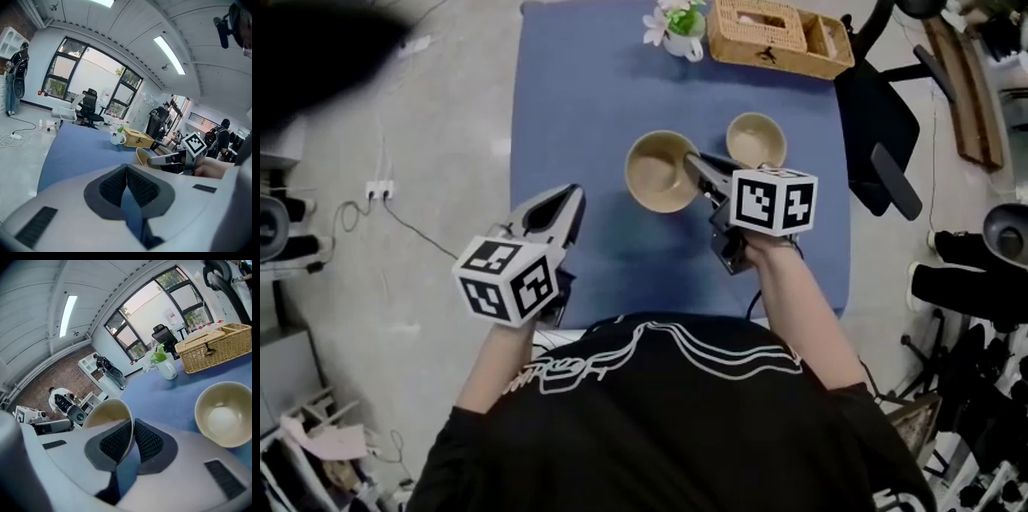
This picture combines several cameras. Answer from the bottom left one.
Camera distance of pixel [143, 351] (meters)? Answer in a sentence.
Its depth is about 2.89 m.
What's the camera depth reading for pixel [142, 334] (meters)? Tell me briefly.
2.41 m from the camera.
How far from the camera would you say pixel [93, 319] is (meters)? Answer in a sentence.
It's roughly 2.33 m from the lens.
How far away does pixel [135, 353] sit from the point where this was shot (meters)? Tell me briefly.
Around 3.15 m.
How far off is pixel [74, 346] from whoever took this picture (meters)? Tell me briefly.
Estimated at 2.51 m.
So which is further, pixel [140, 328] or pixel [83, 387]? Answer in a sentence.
It's pixel [83, 387].
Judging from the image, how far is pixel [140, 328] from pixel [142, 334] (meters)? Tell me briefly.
Best guess: 0.23 m.
